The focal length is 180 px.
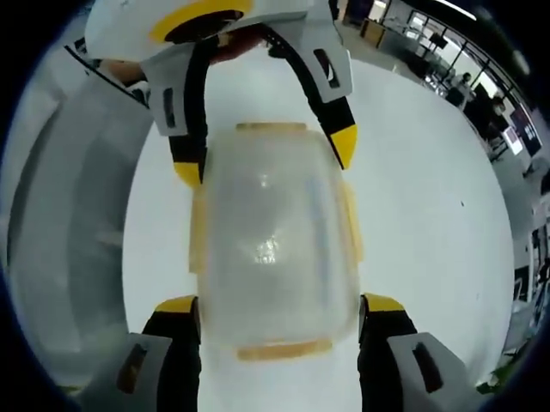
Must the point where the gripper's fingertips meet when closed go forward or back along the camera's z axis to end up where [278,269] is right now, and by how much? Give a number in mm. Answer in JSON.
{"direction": "forward", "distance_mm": 30}

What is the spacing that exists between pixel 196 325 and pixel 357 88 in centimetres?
46.2

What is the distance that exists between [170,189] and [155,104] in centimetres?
14.0

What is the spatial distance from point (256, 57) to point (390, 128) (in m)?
0.349

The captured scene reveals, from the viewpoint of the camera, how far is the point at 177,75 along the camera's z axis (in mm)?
65

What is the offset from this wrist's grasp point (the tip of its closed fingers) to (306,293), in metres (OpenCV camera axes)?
(0.015, 0.020, 0.025)

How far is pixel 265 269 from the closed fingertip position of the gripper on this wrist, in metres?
0.037

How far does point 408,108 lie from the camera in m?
0.317

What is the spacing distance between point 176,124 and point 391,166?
280mm

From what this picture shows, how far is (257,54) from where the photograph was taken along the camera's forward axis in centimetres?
33.7

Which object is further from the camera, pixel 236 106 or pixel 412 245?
pixel 236 106

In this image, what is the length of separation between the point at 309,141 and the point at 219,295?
7.31 inches

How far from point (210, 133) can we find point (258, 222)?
0.512 ft

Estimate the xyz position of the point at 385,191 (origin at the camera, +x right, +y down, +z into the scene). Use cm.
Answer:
(14.9, -2.6, 21.9)

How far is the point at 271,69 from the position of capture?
30.4cm

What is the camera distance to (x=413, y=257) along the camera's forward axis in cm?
19.0

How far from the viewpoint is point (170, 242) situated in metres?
0.177

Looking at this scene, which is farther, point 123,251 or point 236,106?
point 236,106

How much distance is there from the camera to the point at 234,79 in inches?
11.16

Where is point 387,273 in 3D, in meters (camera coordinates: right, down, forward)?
(0.132, 0.076, 0.182)

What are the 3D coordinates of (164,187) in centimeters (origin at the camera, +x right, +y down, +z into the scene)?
(-14.4, -2.9, 19.8)

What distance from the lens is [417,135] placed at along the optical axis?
280mm

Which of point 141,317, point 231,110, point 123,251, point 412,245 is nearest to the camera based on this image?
point 141,317

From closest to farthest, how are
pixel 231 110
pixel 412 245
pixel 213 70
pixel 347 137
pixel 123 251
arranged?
pixel 347 137 → pixel 123 251 → pixel 412 245 → pixel 231 110 → pixel 213 70

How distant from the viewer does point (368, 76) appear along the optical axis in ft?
1.141

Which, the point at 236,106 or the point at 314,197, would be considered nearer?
the point at 314,197

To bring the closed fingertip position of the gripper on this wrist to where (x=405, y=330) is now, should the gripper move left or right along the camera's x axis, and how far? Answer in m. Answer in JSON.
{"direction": "right", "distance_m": 0.047}
